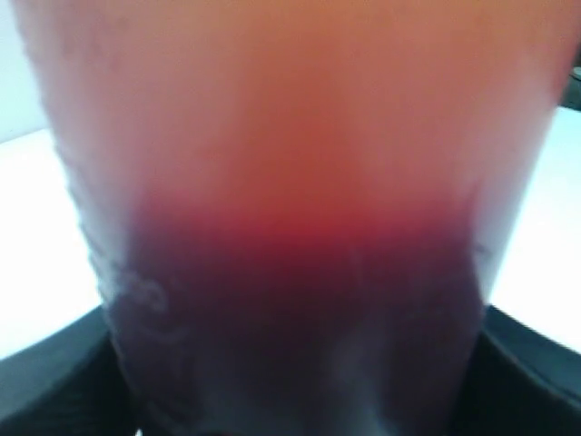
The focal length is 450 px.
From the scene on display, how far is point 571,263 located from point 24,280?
244mm

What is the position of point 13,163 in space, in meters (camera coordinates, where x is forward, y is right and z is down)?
(0.265, -0.162, -0.020)

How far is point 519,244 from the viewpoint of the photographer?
21.8cm

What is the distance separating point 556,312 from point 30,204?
25.2 centimetres

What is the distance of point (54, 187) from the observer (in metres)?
0.246

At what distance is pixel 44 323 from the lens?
174 mm

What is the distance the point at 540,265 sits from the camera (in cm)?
20.7

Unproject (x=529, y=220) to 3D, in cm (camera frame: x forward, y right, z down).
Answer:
(23.4, 12.5, 1.2)

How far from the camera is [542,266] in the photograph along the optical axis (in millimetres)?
207

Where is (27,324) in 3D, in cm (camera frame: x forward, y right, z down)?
(17.3, -10.0, 4.9)

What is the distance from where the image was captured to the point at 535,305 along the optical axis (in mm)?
188

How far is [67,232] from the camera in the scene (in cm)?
21.7

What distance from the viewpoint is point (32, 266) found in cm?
19.9

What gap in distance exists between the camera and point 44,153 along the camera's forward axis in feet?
0.899
